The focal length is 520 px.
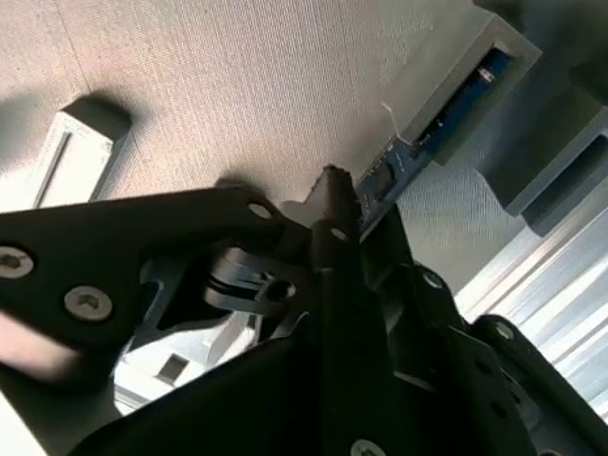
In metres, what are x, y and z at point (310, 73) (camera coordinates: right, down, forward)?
(0.002, -0.044, 0.149)

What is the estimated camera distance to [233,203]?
121 mm

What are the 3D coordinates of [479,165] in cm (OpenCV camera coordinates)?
(5.4, -1.9, 15.8)

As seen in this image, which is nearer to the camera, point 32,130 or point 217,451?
point 217,451

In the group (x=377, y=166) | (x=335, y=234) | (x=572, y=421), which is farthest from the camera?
(x=377, y=166)

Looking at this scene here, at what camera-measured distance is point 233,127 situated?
0.517ft

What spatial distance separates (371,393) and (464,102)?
3.13 inches

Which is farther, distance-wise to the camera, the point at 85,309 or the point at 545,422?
the point at 545,422

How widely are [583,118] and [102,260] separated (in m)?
0.116

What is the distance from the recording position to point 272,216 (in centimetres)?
12.7

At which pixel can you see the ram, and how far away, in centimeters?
(455, 110), 12.7 centimeters

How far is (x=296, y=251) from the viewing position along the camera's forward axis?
122 millimetres

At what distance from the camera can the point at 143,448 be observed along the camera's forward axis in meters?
0.061

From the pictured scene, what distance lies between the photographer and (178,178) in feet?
0.548

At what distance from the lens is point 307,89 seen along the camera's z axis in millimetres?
151

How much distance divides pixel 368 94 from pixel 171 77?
0.057 m

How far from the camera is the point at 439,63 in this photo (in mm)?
131

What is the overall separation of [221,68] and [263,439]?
11.0 centimetres
